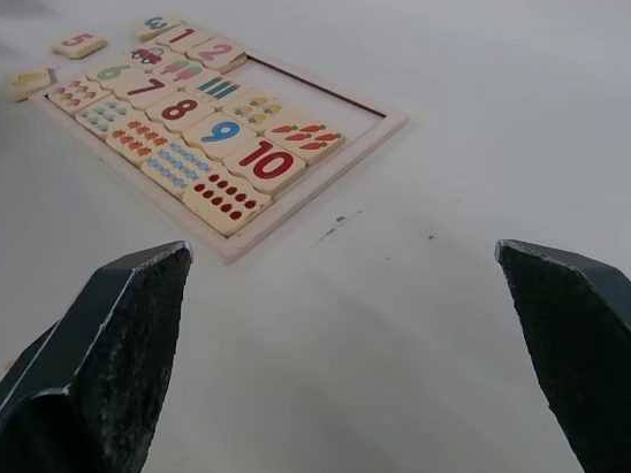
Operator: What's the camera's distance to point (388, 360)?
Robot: 0.15 m
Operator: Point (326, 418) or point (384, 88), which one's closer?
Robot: Point (326, 418)
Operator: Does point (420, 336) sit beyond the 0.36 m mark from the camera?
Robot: No
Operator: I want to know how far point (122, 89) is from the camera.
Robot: 0.27 m
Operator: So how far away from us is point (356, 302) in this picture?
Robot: 0.17 m
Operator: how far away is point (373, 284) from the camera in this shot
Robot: 0.17 m
